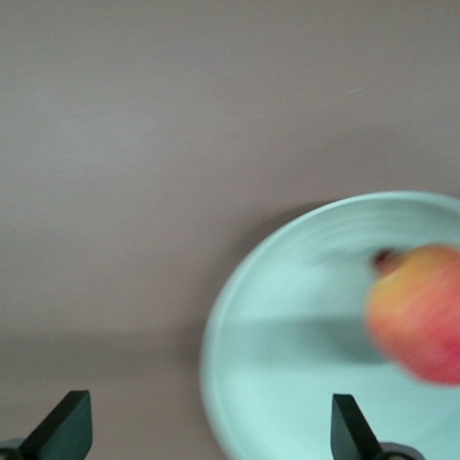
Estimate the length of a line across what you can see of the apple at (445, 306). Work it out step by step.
Actual size: about 7.5 cm
Endpoints: (433, 383), (455, 246)
Apparent size = sqrt((455 - 433)^2 + (383 - 246)^2) = 139 px
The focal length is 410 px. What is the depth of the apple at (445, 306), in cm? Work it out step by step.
Depth = focal length * actual size / apparent size = 410 * 7.5 / 139 = 22.1 cm
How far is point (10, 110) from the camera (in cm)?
27.1
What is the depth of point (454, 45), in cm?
25.1
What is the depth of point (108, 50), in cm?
26.2
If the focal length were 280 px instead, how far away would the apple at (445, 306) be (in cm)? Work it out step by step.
Depth = focal length * actual size / apparent size = 280 * 7.5 / 139 = 15.1 cm
